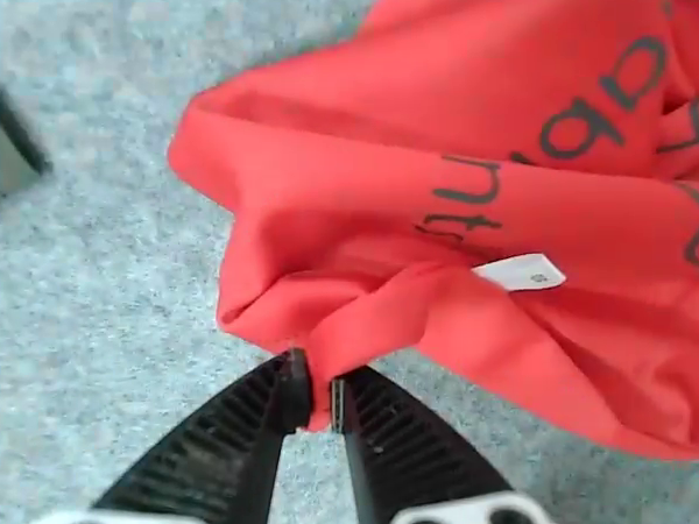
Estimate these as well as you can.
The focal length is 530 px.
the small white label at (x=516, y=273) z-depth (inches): 5
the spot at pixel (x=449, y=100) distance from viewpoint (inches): 5
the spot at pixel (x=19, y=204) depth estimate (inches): 6
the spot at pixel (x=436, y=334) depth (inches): 5
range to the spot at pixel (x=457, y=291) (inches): 5
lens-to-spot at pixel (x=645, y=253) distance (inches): 5
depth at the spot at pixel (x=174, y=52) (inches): 5
